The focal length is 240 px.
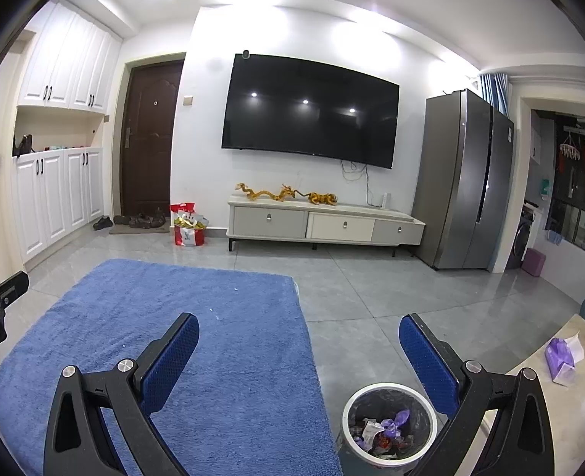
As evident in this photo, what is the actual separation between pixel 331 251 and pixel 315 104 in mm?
1312

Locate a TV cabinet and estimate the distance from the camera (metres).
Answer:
(324,225), 1.930 metres

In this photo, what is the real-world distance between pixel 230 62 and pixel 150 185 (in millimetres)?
1697

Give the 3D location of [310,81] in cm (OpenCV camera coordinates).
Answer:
(14.3, -134.7, 170.8)

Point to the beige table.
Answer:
(576, 414)

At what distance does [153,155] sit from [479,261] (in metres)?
3.91

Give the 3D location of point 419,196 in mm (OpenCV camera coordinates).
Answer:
(1310, -444, 2164)

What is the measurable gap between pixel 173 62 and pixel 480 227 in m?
3.83

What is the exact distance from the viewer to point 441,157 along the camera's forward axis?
181.6 centimetres

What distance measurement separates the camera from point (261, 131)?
181.3 cm

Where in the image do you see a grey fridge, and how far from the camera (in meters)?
(461, 177), 1.603 meters

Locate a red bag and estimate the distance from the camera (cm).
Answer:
(185,231), 185.4 cm

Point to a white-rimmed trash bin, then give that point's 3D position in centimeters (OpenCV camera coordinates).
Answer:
[389,391], at (25.7, 40.4, 49.0)

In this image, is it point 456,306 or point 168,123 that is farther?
point 168,123

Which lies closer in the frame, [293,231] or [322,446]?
[322,446]

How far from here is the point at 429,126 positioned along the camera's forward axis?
192.6cm

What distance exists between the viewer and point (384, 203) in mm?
2199

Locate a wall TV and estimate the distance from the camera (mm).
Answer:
(313,108), 1798 mm

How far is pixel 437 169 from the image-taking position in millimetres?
1875

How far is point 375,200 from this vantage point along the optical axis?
222.1 cm

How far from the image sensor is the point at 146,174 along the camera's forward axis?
2.40 metres

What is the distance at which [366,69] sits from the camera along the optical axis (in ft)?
5.75

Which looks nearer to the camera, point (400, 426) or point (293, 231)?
point (400, 426)
